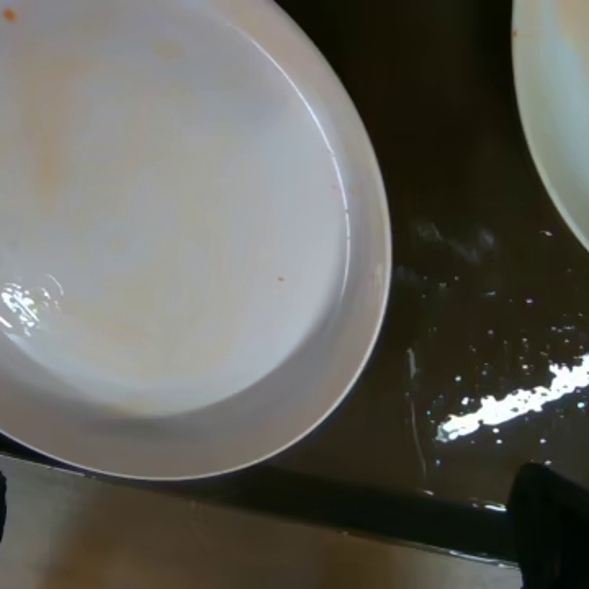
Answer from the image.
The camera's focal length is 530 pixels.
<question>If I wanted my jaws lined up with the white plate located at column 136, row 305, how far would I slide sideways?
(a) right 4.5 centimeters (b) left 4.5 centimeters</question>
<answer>(b) left 4.5 centimeters</answer>
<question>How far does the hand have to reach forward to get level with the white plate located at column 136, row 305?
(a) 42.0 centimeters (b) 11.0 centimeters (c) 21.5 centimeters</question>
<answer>(b) 11.0 centimeters</answer>
